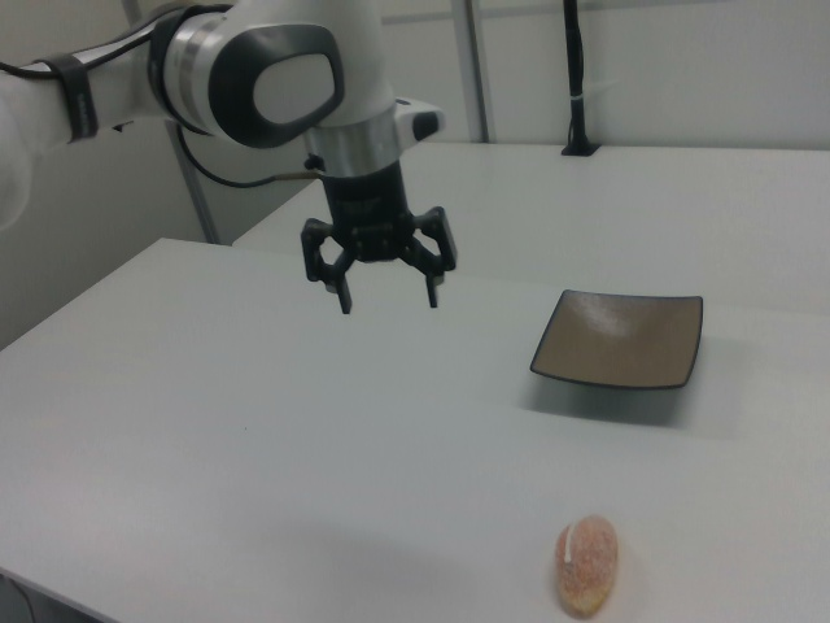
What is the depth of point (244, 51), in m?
0.569
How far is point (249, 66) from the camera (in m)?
0.568
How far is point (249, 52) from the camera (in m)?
0.569
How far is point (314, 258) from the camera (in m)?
0.778
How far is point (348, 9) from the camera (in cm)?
61.2
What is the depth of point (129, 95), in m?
0.638
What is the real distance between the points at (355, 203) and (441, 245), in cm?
9.7
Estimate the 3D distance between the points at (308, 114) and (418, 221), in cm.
18.0
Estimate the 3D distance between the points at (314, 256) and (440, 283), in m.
0.128
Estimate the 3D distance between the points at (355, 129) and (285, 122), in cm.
8.1
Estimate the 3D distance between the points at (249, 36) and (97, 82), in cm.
13.6
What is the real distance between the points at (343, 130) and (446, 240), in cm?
15.3
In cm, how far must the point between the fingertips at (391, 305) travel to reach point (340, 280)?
6.2
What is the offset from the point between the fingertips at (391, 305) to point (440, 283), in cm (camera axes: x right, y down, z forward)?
5.0, -2.2, -3.1
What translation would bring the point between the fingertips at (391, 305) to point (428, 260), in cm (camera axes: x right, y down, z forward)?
3.9, -4.5, -2.9
